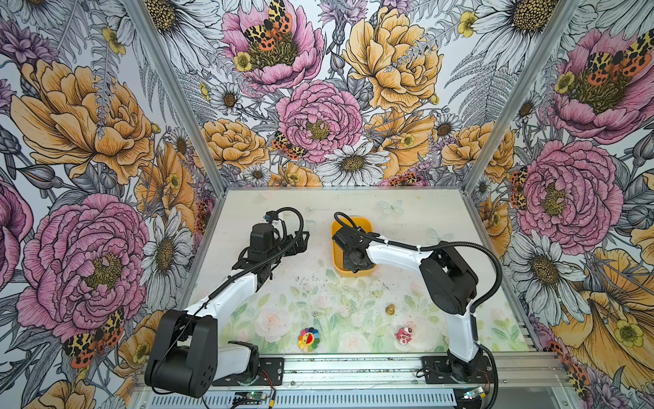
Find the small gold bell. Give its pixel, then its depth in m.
(390, 310), 0.850 m
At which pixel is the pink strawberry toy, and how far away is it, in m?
(404, 336), 0.776 m
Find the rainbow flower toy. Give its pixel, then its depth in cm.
(309, 338), 80.0 cm
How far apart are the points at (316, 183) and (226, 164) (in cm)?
42.2
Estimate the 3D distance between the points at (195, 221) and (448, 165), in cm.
112.8
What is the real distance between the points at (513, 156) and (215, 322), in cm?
110.1
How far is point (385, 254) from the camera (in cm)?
64.5
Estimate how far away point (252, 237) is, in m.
0.67
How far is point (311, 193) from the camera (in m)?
1.23
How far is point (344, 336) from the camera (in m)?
0.82
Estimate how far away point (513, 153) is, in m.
0.97
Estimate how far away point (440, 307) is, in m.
0.56
